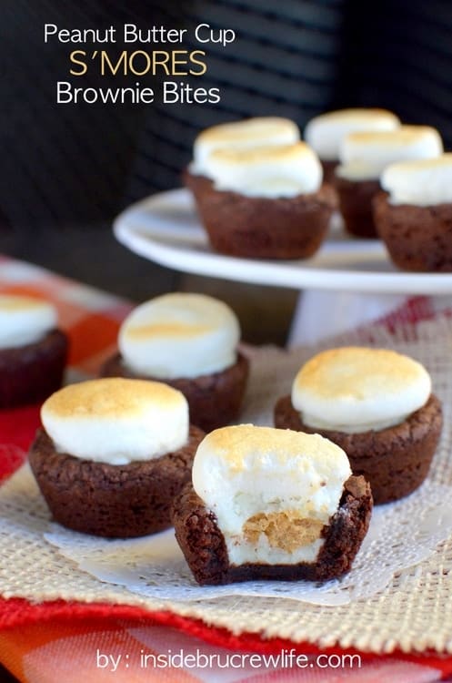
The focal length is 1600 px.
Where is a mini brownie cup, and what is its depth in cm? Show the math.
Position in the image: (271, 507)
Edges: (173, 511), (371, 505)
Span in the image = sqrt((371 - 173)^2 + (511 - 505)^2) = 198 px
Physical span ≈ 4.7 cm
Depth = focal length * physical span / span in the image = 1600 * 4.7 / 198 = 38.0 cm
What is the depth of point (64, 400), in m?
0.422
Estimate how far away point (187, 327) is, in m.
0.485
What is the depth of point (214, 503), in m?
0.379
